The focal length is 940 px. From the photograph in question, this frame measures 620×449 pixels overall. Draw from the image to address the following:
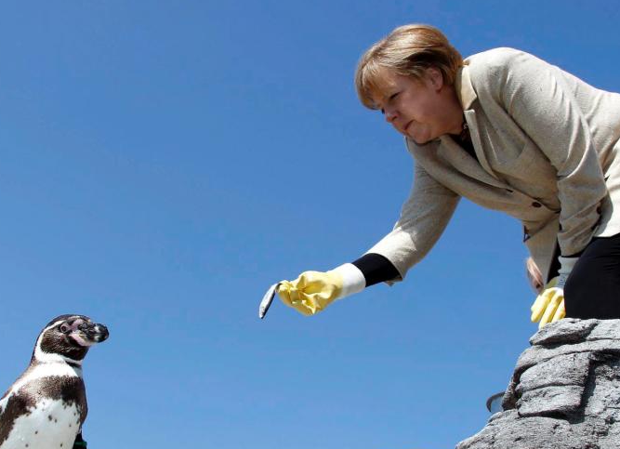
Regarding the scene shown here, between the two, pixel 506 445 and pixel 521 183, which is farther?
pixel 521 183

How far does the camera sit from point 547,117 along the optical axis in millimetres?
3645

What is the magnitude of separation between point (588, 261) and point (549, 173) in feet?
1.52

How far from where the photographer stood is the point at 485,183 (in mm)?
3984

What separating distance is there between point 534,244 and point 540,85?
2.43 ft

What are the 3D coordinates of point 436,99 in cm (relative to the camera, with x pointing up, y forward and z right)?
(51, 383, 51)

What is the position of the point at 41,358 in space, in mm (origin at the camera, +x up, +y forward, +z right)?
(-567, 3917, -1138)

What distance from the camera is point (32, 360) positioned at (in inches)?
157

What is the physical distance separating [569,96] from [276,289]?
4.49 ft

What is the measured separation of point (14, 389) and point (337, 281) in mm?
1380

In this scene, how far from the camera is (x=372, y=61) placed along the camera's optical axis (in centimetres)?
385

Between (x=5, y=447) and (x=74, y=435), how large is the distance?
0.27m

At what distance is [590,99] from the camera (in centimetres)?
385

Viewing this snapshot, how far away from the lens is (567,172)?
3.62m

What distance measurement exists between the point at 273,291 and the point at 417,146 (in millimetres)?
995

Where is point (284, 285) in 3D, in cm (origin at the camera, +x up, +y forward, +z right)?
(-24, 373, -10)

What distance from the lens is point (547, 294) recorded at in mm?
3680

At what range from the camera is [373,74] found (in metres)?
3.81

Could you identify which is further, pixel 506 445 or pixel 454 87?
pixel 454 87

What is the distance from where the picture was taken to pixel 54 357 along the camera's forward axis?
3.88 metres
